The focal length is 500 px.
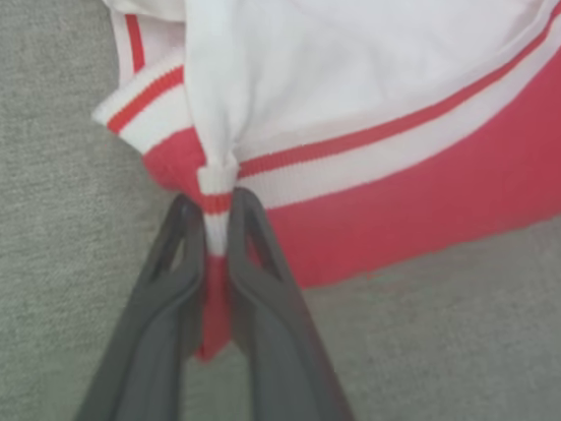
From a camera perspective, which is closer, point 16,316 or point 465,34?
point 16,316

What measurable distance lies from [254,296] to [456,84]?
104 millimetres

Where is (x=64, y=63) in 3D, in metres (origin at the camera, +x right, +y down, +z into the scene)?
(-0.066, -0.045, 0.145)

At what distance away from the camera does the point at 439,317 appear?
0.497ft

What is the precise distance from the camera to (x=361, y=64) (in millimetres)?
136

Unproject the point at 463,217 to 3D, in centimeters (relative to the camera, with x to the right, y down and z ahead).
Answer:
(5.5, 0.2, 15.6)

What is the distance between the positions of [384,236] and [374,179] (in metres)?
0.02

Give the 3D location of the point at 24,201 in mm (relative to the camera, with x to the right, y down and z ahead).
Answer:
(-70, -2, 132)

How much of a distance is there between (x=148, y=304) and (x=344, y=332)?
0.08 metres

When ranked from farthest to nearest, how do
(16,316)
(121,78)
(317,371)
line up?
(121,78) > (16,316) > (317,371)

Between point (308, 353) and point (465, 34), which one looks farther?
point (465, 34)

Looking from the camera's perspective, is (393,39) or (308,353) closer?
(308,353)

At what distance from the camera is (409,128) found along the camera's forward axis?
0.477ft

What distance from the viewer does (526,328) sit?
157 millimetres

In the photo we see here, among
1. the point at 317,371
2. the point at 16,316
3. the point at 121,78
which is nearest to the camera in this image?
the point at 317,371

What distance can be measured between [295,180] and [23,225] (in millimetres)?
75

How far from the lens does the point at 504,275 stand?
15.9cm

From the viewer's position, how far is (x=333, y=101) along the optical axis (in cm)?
13.4

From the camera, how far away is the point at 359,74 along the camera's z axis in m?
0.14

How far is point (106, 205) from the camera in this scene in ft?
0.45

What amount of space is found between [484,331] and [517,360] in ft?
0.04

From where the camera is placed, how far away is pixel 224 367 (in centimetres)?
13.4
